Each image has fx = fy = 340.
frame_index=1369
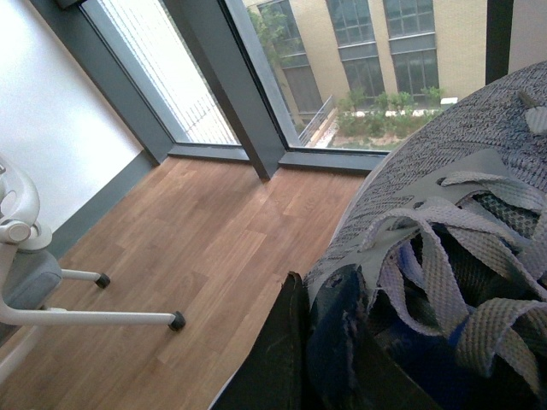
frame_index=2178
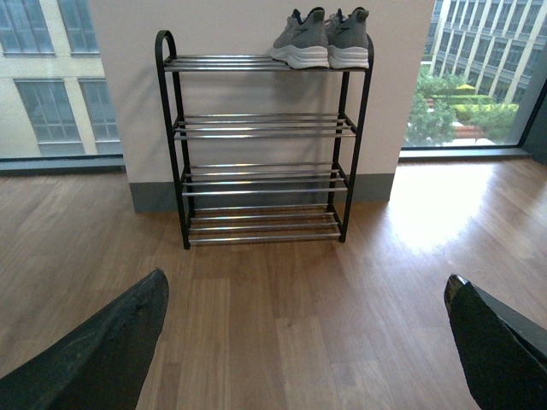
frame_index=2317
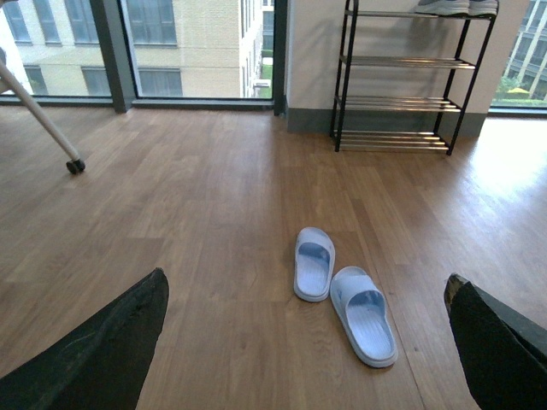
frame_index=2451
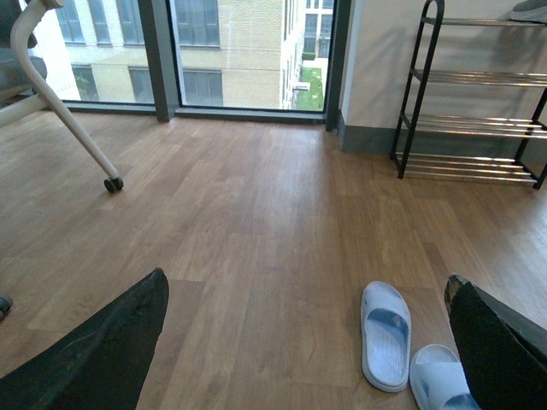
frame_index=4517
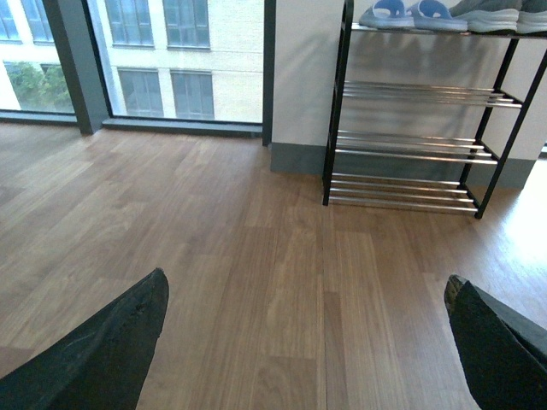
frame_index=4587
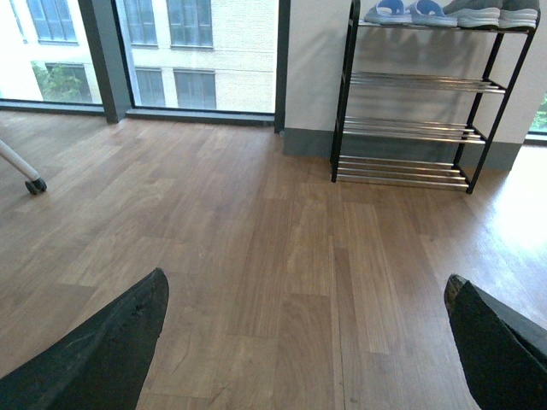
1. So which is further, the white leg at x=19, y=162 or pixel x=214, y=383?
the white leg at x=19, y=162
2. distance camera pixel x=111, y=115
approximately 171.4 centimetres
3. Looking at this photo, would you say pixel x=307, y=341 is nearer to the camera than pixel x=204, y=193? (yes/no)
yes
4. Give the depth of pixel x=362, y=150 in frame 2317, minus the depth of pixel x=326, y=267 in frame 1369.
131.4 centimetres
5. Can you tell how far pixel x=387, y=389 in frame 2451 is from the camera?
approximately 57.5 centimetres
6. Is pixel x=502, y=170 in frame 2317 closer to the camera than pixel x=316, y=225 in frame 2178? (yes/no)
no
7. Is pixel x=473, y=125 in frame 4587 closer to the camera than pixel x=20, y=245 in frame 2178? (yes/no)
no
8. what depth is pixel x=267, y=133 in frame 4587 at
approximately 161.1 centimetres
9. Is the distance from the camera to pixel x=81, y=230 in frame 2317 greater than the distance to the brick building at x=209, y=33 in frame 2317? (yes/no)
no
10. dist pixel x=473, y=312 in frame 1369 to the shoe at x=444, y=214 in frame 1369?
approximately 2.5 centimetres
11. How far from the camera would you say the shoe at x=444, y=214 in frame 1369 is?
approximately 9.0 centimetres
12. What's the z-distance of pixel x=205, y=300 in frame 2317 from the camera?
approximately 73.1 centimetres
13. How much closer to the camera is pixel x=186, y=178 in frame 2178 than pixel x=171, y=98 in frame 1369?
78.6 centimetres
